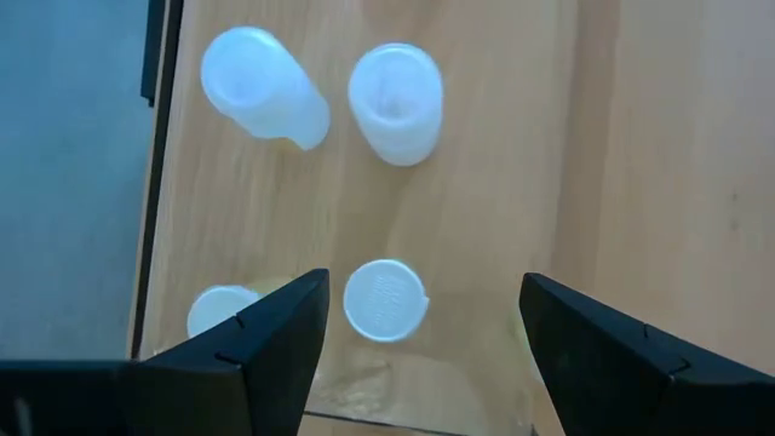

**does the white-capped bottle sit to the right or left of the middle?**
Left.

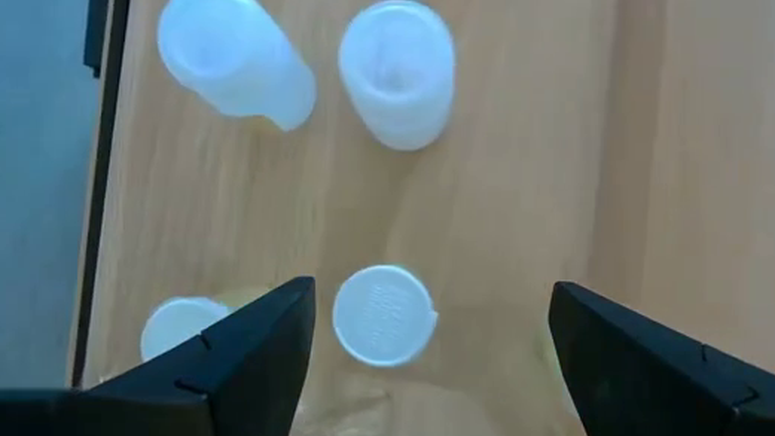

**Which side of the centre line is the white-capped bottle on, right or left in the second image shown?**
Left.

